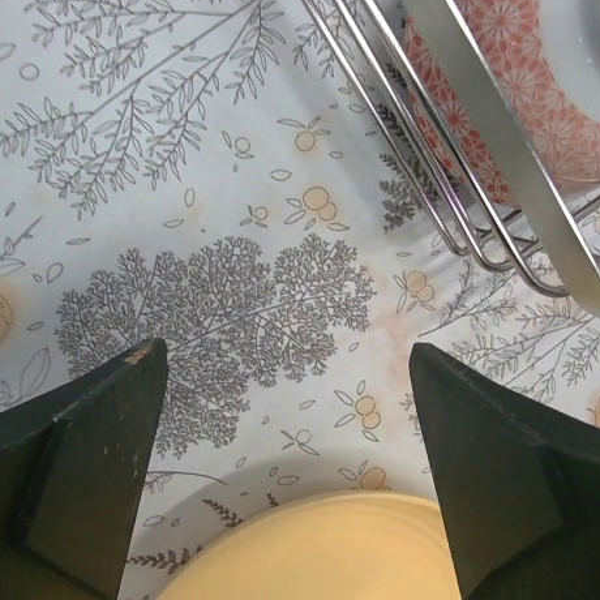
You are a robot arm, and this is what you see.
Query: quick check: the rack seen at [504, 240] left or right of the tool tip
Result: right
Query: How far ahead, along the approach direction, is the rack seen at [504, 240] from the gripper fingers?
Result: 26 millimeters
